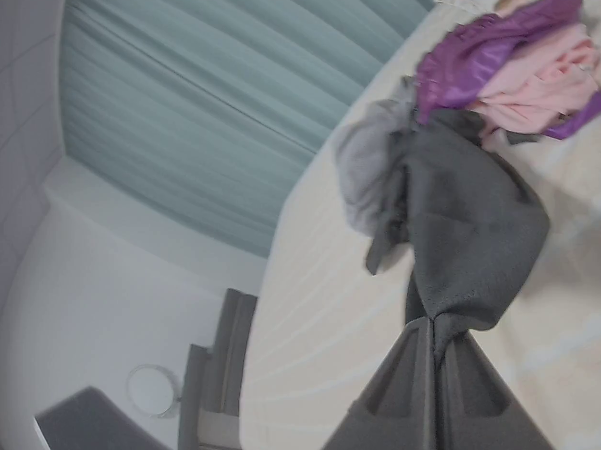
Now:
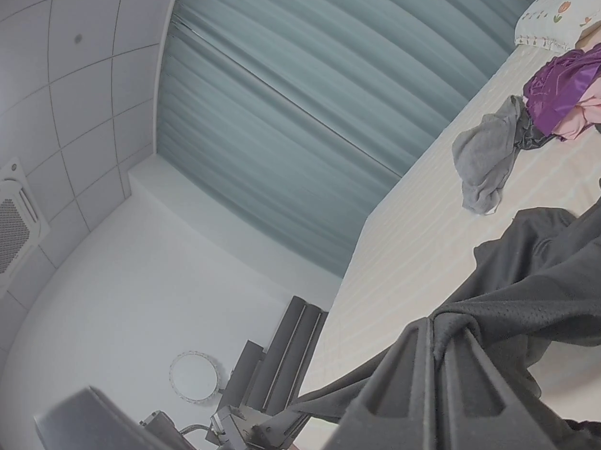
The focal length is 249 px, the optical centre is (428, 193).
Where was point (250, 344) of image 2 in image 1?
[193, 347]
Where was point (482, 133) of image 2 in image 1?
[363, 130]
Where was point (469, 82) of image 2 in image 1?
[388, 45]
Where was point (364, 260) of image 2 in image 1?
[279, 259]
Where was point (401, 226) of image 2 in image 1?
[307, 225]
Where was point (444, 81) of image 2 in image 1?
[359, 45]
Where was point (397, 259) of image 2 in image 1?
[300, 269]
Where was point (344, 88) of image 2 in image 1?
[247, 61]
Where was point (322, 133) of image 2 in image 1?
[228, 112]
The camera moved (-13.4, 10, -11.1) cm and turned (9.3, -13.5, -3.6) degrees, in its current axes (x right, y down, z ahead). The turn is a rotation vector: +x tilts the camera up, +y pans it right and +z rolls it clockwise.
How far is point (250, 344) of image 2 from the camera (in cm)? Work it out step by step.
Same point in image 1: (193, 347)
Lens distortion: too large to triangulate
Estimated depth ≈ 173.1 cm
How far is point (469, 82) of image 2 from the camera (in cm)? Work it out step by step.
Same point in image 1: (388, 45)
Lens distortion: too large to triangulate
Estimated depth ≈ 154.3 cm
